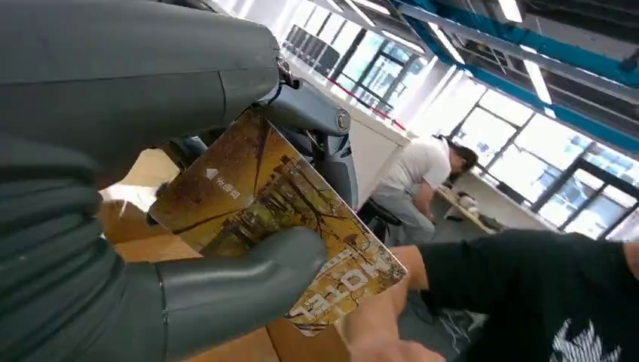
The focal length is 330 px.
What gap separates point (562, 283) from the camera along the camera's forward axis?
50.7 centimetres

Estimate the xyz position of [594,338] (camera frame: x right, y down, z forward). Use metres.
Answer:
(0.400, 0.225, 0.470)

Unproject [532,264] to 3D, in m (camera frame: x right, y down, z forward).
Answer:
(0.353, 0.134, 0.535)

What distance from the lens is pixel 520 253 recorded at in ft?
1.808

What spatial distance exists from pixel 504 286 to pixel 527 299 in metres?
0.037

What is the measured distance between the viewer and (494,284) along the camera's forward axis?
21.60 inches

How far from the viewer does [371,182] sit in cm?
56.4

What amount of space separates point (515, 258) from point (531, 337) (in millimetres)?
122

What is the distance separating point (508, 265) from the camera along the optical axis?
550 mm

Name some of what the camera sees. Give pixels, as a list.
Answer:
- card (279,227)

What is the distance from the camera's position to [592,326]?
47.6 centimetres

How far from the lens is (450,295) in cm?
56.0

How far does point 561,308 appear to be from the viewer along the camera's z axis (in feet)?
1.628
